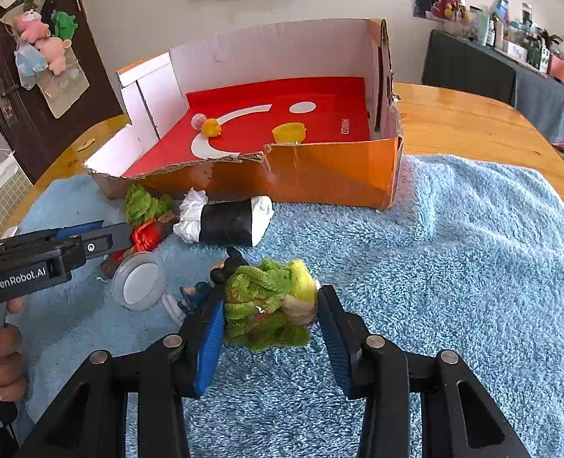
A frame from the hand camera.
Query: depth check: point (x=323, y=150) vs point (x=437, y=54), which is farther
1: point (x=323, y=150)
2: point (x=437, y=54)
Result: 2: point (x=437, y=54)
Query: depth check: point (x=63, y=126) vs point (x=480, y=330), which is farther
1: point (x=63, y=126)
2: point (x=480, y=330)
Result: 1: point (x=63, y=126)
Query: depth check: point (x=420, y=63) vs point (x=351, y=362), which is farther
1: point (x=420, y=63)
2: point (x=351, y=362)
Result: 1: point (x=420, y=63)
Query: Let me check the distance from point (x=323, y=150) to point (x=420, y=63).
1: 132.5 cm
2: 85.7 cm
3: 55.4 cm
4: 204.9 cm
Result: 1: 132.5 cm
